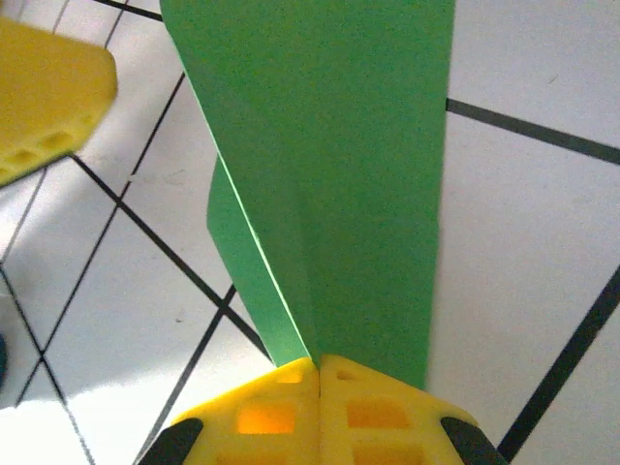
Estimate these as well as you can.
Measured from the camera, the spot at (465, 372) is 10.0 cm away.
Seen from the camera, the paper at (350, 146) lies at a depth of 12.8 cm.
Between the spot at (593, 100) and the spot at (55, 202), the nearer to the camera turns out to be the spot at (593, 100).
